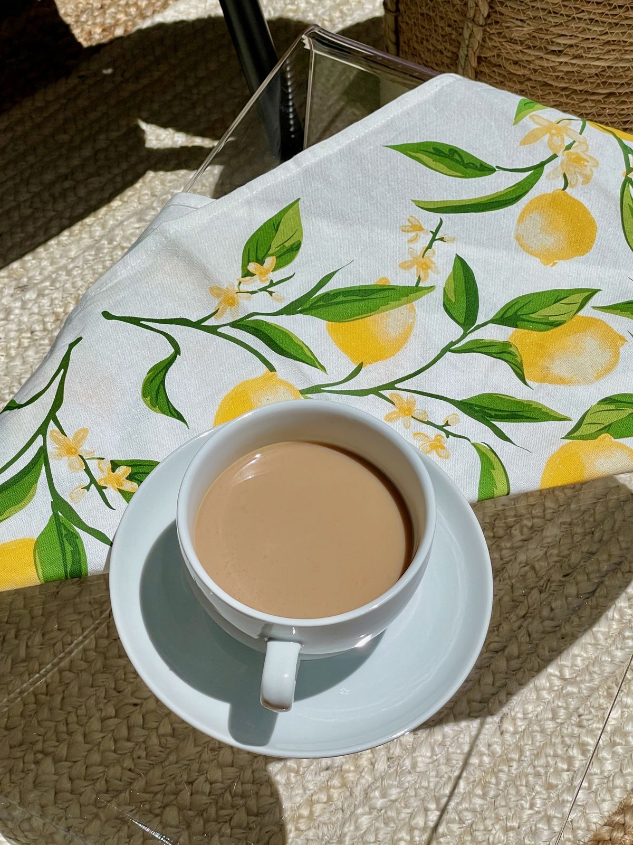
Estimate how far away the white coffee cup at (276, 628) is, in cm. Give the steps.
Endpoints: (242, 415), (370, 639)
Physical size ≈ 11.6 cm
Apparent size = sqrt((370 - 242)^2 + (639 - 415)^2) = 258 px
Focal length ≈ 780 px
Distance from the camera = focal length * physical size / apparent size = 780 * 11.6 / 258 = 35.1 cm
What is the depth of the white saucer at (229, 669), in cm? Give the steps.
Endpoints: (109, 590), (494, 590)
Physical size ≈ 19.2 cm
Apparent size = 494 - 109 = 385 px
Distance from the camera = focal length * physical size / apparent size = 780 * 19.2 / 385 = 38.9 cm
